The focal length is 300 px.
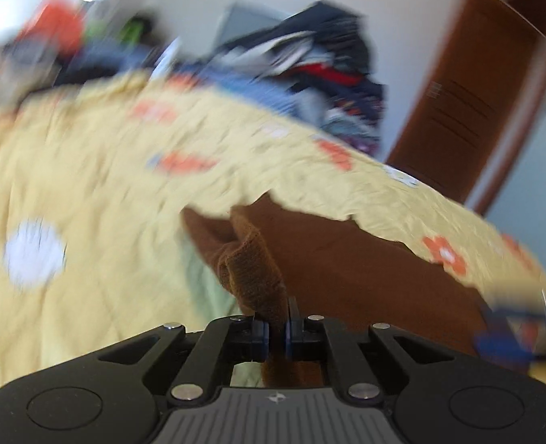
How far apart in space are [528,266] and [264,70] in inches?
67.26

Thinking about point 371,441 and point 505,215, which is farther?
point 505,215

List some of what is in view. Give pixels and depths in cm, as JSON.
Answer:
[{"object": "yellow flowered bedsheet", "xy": [79, 172], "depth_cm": 29.5}, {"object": "brown knitted garment", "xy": [361, 269], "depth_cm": 31.9}, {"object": "brown wooden door", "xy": [474, 96], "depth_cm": 195.1}]

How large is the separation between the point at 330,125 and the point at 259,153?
1.620m

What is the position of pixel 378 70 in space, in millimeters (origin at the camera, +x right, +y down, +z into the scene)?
(829, -1210, 2085)

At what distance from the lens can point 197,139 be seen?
18.40 inches

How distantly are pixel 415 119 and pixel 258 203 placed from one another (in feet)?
7.647

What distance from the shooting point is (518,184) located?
114.5cm

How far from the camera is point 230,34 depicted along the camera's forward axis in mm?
2177

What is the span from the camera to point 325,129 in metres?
1.979

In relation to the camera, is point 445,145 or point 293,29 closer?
point 293,29

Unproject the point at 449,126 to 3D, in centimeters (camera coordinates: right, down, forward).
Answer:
(148.0, -81.3, 213.9)

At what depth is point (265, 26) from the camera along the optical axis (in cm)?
207.3

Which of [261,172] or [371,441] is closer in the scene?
[371,441]

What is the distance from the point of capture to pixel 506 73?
1.755m

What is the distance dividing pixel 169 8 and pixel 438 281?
2.983m

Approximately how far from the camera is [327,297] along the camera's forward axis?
0.267 meters

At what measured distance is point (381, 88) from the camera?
1.980 m
